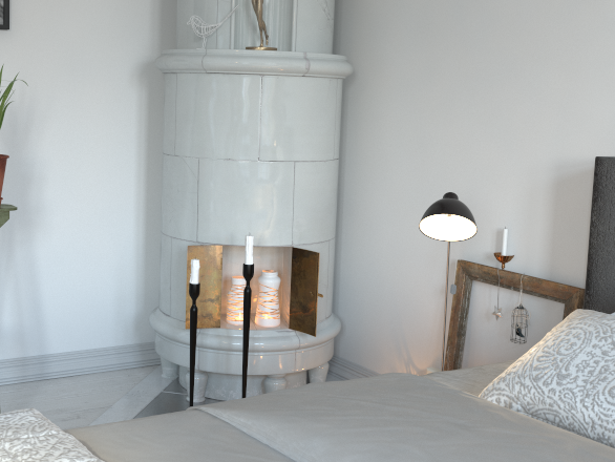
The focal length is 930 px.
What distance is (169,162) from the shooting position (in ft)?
11.6

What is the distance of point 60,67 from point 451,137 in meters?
1.57

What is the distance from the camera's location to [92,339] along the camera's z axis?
392 centimetres

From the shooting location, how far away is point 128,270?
3.97 m

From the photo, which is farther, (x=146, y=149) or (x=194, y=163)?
(x=146, y=149)

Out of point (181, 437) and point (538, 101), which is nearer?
point (181, 437)

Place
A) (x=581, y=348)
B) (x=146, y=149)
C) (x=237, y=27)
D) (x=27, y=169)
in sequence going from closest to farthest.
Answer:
(x=581, y=348) < (x=237, y=27) < (x=27, y=169) < (x=146, y=149)

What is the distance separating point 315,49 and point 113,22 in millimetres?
886

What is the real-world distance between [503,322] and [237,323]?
97 cm

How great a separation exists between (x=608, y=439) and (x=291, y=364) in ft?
6.01

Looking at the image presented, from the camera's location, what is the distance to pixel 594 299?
272 centimetres

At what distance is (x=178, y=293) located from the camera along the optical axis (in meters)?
3.55

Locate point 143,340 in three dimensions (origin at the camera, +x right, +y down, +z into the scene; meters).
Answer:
(-0.72, 0.48, 4.05)

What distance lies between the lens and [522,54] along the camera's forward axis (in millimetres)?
3101

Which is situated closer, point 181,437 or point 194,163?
point 181,437

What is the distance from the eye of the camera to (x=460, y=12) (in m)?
3.32

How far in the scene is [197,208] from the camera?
3450mm

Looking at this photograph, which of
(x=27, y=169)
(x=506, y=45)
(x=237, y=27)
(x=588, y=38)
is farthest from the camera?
(x=27, y=169)

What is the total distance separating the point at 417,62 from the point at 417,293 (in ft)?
2.86

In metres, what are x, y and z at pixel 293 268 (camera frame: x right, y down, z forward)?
(-0.05, 0.14, 3.48)

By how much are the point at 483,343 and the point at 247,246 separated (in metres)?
0.90

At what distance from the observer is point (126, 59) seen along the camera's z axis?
3818mm

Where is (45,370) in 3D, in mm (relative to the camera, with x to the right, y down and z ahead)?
(-1075, 572, 3769)
